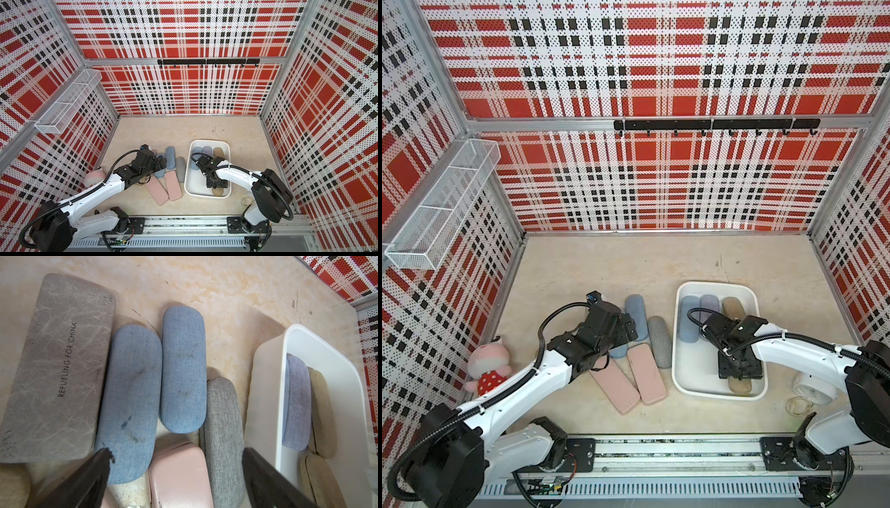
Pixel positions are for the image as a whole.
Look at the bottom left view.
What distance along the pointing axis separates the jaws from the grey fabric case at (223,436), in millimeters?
76 mm
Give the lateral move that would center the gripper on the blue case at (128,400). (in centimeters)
left by 4.5 cm
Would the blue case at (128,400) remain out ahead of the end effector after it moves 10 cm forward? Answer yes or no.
no
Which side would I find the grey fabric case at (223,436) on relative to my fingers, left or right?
right
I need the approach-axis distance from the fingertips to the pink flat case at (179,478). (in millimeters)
38 mm
